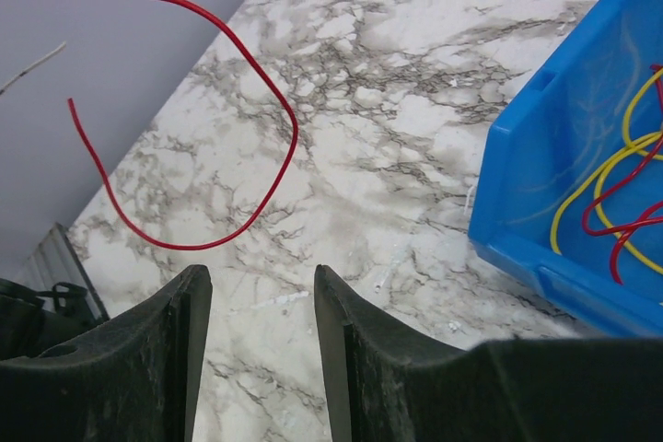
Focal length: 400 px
Query: By how much, and which way, is the blue bin located at (552, 138) off to the side of the gripper in inches?
Result: 5.9 inches right.
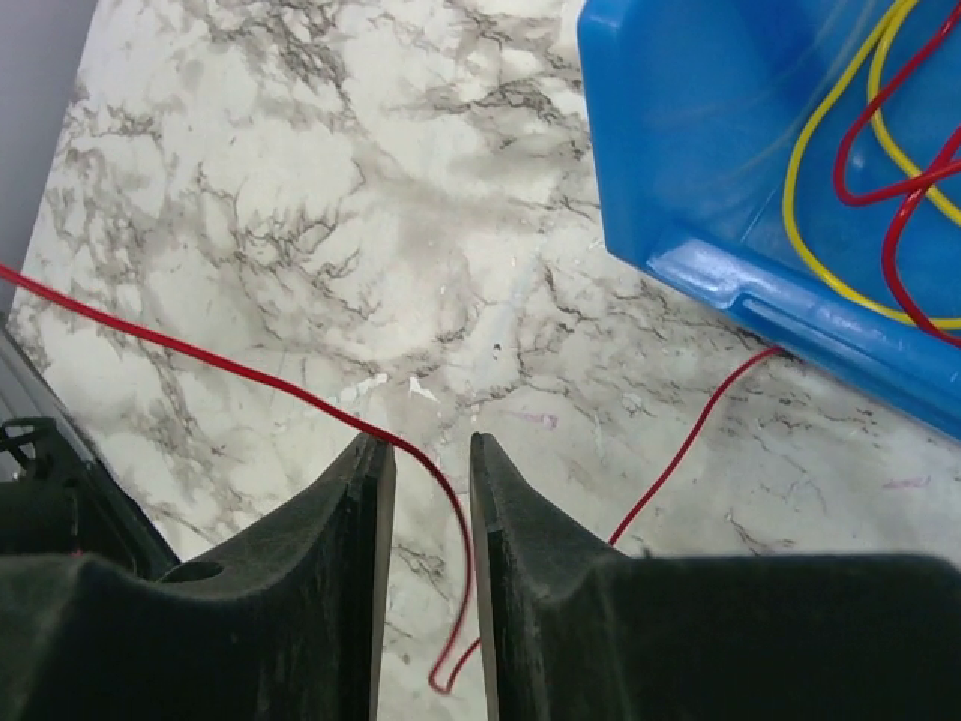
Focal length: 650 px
Query: By how much, and which way, is the blue bin located at (712, 71) off to the side of the gripper in inches?
Result: 2.6 inches right.
